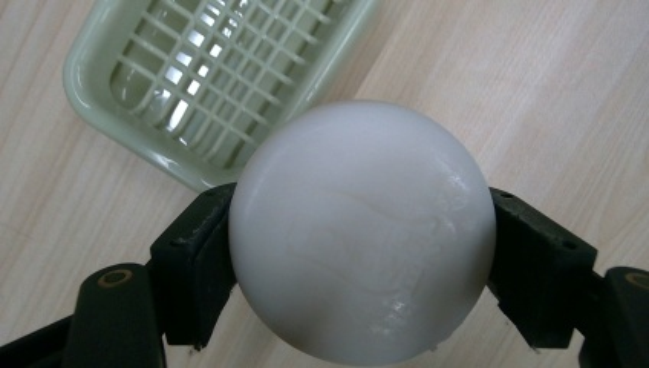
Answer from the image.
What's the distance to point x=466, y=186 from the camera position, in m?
The depth is 0.074 metres.
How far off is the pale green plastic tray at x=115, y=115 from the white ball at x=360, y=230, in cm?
roughly 10.8 centimetres
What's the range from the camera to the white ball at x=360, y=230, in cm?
7.2 centimetres, roughly.
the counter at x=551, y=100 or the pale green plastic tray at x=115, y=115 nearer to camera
Closer: the pale green plastic tray
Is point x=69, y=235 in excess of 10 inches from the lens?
No
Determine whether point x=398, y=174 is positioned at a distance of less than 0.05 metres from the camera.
No
